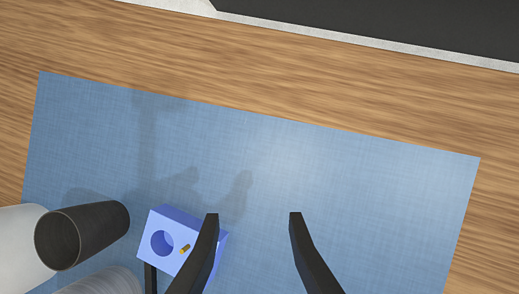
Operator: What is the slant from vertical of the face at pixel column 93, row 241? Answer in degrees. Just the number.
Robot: 3
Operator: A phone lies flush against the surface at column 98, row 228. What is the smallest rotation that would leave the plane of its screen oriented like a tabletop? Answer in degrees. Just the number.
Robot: 86
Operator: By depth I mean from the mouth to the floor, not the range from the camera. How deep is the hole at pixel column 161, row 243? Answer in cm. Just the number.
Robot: 2
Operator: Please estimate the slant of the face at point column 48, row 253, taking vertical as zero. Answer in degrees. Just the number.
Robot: 1
